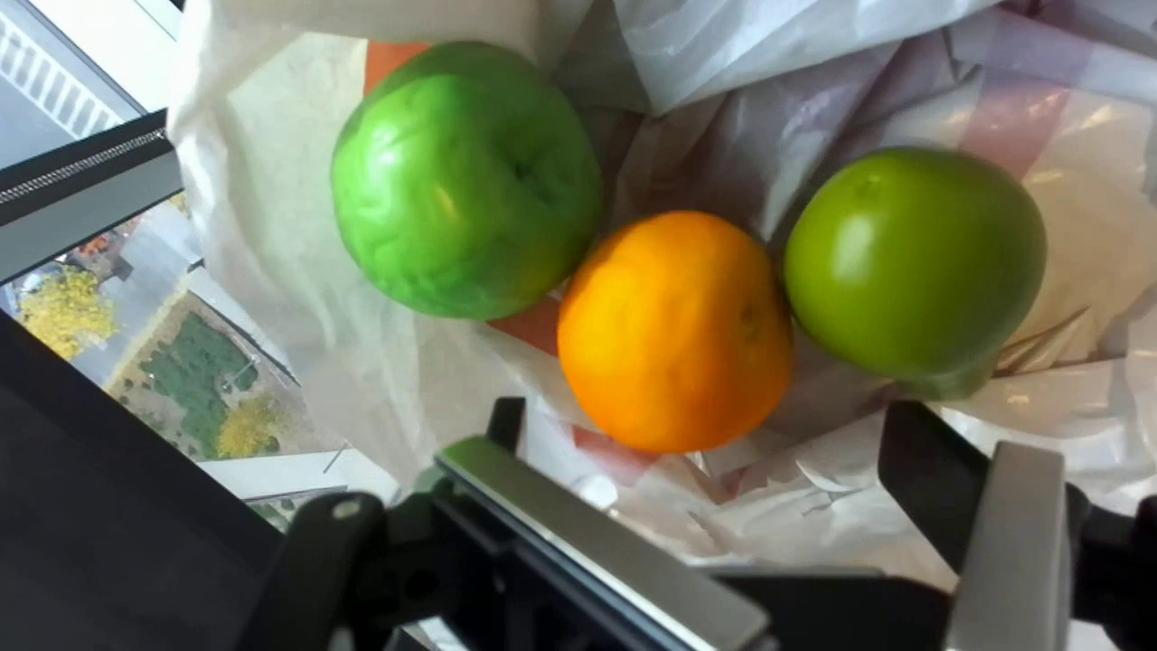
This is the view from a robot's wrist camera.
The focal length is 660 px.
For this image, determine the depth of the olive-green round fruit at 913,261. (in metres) around 0.155 meters
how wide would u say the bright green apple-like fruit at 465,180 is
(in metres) around 0.066 meters
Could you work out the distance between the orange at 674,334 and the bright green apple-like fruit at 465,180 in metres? around 0.062 meters
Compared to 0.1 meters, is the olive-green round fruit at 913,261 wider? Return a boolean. false
